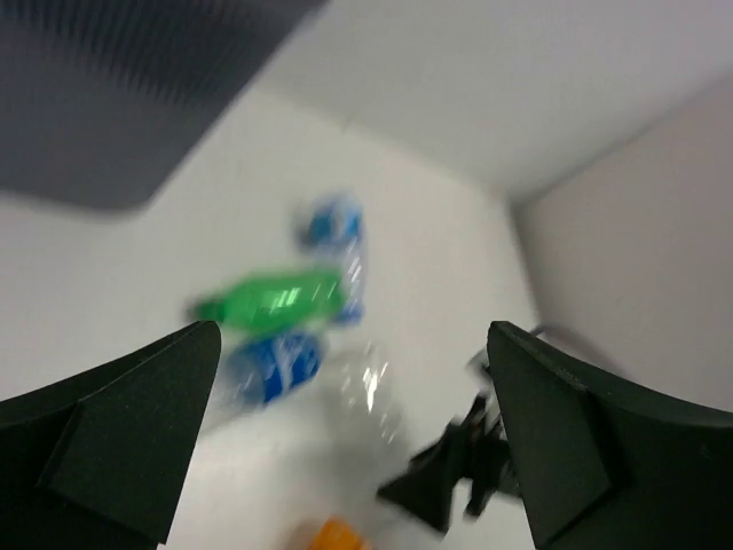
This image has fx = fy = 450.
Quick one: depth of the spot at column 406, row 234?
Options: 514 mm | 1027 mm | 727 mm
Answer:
727 mm
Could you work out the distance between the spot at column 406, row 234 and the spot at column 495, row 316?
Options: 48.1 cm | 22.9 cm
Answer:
22.9 cm
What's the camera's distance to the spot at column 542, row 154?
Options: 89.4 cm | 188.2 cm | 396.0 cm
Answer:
89.4 cm
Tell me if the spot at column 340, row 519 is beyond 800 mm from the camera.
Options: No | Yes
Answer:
No
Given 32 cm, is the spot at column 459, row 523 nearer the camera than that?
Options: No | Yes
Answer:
No
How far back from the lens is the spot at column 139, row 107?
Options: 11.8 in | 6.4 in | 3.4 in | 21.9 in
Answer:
11.8 in
